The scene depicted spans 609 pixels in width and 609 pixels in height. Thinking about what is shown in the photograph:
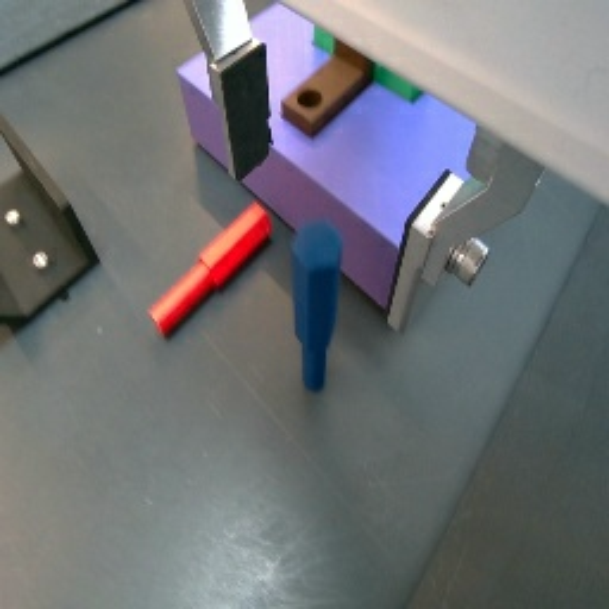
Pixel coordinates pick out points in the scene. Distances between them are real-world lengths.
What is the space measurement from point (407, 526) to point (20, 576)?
0.688 feet

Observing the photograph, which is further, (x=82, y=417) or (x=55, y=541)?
(x=82, y=417)

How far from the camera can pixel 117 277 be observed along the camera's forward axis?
283mm

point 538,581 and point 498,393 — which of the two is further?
point 498,393

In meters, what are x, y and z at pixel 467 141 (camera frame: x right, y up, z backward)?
(0.119, 0.085, -0.258)

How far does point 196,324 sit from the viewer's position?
263 millimetres

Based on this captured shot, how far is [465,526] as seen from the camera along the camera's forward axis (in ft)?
0.617

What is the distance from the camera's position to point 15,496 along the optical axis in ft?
0.703

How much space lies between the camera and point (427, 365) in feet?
0.806

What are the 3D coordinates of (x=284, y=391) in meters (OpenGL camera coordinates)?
(-0.009, -0.042, -0.240)

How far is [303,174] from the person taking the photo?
252 millimetres

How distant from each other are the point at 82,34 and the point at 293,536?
1.610 feet

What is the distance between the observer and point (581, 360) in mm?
210

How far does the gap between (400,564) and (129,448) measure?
0.165m

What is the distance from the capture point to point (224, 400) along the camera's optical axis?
0.780 feet

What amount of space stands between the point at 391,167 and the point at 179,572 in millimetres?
222

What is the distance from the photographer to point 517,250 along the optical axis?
28.6cm

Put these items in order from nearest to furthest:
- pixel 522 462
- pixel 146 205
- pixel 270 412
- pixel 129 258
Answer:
1. pixel 522 462
2. pixel 270 412
3. pixel 129 258
4. pixel 146 205

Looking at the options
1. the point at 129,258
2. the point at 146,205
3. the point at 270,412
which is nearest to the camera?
the point at 270,412

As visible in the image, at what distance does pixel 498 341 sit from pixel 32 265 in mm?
345

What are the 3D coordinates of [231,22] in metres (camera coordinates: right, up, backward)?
(-0.025, 0.079, -0.137)

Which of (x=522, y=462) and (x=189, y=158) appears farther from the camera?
(x=189, y=158)

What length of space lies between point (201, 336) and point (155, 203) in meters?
0.113
